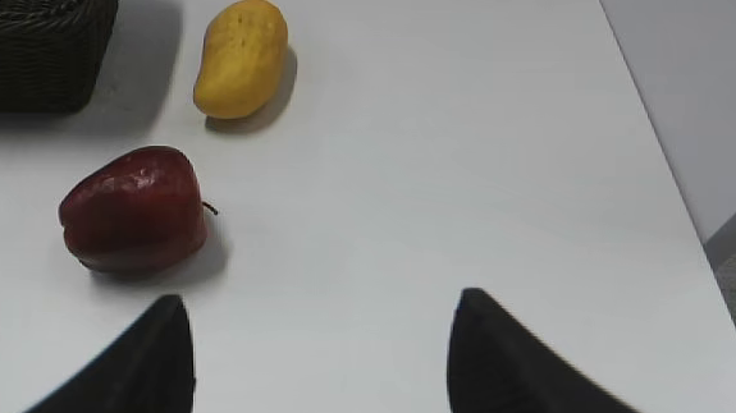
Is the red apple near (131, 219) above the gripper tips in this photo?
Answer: yes
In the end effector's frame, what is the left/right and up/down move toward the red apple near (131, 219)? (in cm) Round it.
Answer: left: 10 cm and down: 7 cm
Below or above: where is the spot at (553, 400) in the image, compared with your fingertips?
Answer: below
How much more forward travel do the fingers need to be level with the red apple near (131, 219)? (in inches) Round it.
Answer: about 8 in
